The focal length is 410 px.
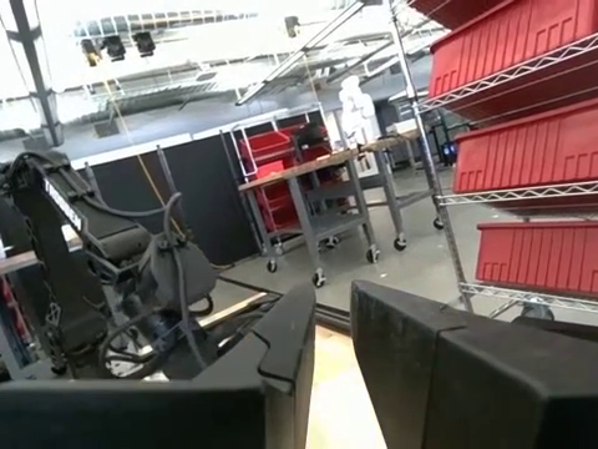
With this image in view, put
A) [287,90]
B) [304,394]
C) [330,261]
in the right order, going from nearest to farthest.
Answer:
[304,394], [330,261], [287,90]

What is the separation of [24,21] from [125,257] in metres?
3.73

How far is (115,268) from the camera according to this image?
437 millimetres

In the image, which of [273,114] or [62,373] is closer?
[62,373]

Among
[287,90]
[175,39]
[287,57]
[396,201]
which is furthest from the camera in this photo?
[287,90]

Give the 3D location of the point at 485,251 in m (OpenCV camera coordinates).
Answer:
(0.663, 0.096, 1.446)

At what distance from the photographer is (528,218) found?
1.44m

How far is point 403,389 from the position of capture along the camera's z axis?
7.2 centimetres

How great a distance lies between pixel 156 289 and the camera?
0.42m

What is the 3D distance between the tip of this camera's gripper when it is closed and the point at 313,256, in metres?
3.41

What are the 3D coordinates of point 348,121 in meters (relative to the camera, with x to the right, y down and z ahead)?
(0.431, -0.904, 3.571)

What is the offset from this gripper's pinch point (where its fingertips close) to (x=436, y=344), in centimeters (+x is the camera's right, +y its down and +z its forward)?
(1.3, 0.0, -4.4)

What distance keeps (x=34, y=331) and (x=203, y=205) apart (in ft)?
8.07

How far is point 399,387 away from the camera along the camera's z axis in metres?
0.07

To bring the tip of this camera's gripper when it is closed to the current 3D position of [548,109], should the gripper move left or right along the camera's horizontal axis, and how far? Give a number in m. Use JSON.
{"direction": "right", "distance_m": 0.734}

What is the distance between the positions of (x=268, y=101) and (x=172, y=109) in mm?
1273

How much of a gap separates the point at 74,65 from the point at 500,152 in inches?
181.03

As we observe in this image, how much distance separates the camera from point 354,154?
3.41 meters

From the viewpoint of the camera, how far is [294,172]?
3404 mm

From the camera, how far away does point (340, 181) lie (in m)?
3.78

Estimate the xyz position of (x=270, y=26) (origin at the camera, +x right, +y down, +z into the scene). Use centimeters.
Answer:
(-34.6, -241.9, 494.3)

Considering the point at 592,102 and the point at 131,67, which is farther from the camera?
the point at 131,67

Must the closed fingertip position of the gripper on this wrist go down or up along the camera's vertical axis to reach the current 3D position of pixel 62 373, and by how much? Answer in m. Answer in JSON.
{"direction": "down", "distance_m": 0.223}

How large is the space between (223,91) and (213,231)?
6.206 feet

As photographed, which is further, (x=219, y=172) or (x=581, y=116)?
(x=219, y=172)

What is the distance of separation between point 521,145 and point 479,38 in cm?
35.0

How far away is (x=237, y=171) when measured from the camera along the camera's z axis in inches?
196.07
